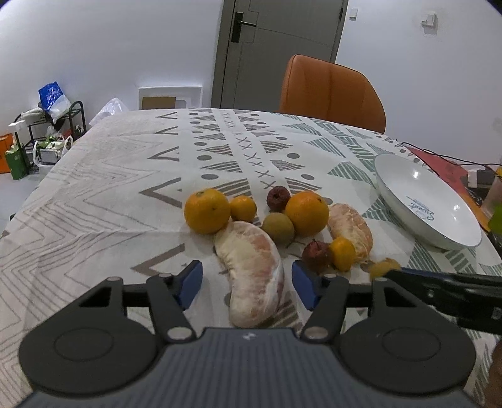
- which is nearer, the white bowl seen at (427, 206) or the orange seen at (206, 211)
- The orange.
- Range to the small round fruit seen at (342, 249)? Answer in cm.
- ~18.0 centimeters.
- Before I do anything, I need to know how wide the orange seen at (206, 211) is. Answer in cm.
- ~3.8 centimeters.
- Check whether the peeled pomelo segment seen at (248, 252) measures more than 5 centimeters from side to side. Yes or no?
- No.
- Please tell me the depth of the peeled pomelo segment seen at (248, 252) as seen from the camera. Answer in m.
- ~0.164 meters.
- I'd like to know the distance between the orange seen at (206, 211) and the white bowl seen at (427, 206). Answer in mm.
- ~335 millimeters.
